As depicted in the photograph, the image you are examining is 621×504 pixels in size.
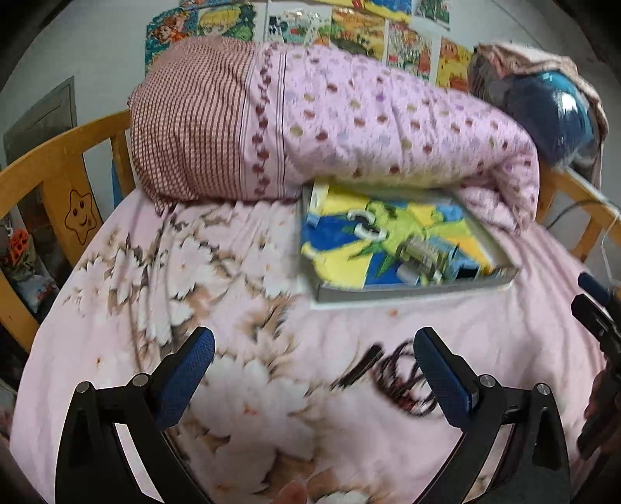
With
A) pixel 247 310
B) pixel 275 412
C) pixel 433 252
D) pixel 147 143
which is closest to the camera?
pixel 275 412

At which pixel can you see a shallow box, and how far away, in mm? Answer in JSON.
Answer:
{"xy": [408, 289], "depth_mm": 261}

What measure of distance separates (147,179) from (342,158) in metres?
0.34

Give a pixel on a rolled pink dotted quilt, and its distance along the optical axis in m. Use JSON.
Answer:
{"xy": [349, 128], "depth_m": 0.327}

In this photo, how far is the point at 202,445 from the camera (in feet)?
0.44

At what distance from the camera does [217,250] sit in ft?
1.04

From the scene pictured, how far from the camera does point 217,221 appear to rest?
36.7cm

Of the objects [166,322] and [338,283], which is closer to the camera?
[166,322]

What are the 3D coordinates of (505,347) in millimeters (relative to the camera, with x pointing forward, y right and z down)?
(214, 249, 111)

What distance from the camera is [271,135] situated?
0.31 metres

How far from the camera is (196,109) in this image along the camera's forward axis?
0.938 feet

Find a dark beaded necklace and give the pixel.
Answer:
(404, 374)

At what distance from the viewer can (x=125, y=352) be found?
0.16 m

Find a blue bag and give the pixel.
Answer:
(555, 116)

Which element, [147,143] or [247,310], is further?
[147,143]

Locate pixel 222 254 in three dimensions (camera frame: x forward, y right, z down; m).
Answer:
(0.310, -0.122, -0.010)

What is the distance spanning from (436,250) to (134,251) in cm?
41.7

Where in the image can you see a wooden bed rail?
(58, 175)

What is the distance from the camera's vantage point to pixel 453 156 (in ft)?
1.10

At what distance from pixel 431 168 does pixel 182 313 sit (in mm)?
427

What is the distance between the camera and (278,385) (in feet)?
0.62

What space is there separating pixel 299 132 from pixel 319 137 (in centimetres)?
3.1
